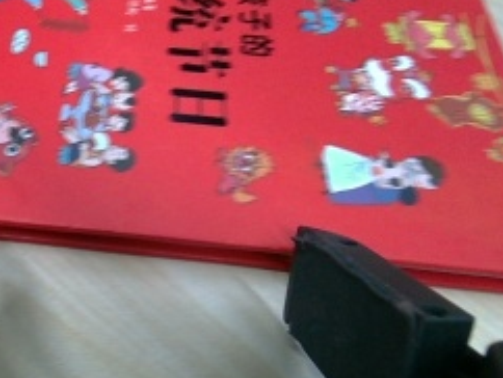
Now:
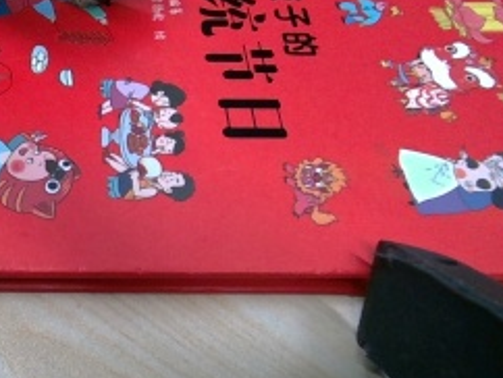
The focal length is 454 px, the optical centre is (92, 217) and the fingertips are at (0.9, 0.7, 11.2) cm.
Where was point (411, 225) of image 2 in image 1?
[321, 211]
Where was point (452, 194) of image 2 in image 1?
[365, 188]
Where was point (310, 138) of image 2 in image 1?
[247, 128]
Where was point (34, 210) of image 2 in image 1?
out of view
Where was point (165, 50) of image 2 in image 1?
[132, 42]
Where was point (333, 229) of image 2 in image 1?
[250, 207]
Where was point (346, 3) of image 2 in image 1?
[307, 11]
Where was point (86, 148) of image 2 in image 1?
[46, 120]
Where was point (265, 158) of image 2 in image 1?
[202, 142]
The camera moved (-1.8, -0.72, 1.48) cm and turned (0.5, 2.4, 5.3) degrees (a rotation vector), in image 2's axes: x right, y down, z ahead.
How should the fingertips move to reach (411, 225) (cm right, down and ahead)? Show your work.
Same point in image 1: (321, 211)
Lens distortion: small
With the camera's turn undone = (321, 211) rotated by (-0.5, -2.4, -5.3) degrees = (296, 195)
Parallax in x = 296 - 411 = -115 px
Pixels from centre = 296 - 92 = 204 px
Depth = (focal length * move right - pixels from centre * move ahead) / parallax = (454 * (-1.8) - 204 * 1.48) / (-115) = (-817.2 - 301.92) / (-115) = -1119.12 / (-115) = 9.7 cm
Right of the camera = (x - centre x) * depth / focal length = (411 - 92) * 9.7 / 454 = 6.8 cm
Down from the camera = (y - centre y) * depth / focal length = (225 - 217) * 9.7 / 454 = 0.2 cm
Offset = (right, down, depth) - fingertips = (6.8, 0.2, 9.7) - (0.9, 0.7, 11.2) = (5.9, -0.5, -1.5) cm
Between the fingers? no
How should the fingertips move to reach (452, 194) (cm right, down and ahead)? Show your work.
Same point in image 1: (365, 188)
Lens distortion: small
With the camera's turn undone = (365, 188) rotated by (-0.5, -2.4, -5.3) degrees = (336, 169)
Parallax in x = 336 - 452 = -116 px
Pixels from centre = 336 - 92 = 244 px
Depth = (focal length * move right - pixels from centre * move ahead) / parallax = (454 * (-1.8) - 244 * 1.48) / (-116) = (-817.2 - 361.12) / (-116) = -1178.32 / (-116) = 10.2 cm
Right of the camera = (x - centre x) * depth / focal length = (452 - 92) * 10.2 / 454 = 8.1 cm
Down from the camera = (y - centre y) * depth / focal length = (194 - 217) * 10.2 / 454 = -0.5 cm
Offset = (right, down, depth) - fingertips = (8.1, -0.5, 10.2) - (0.9, 0.7, 11.2) = (7.2, -1.2, -1.0) cm
Between the fingers? no
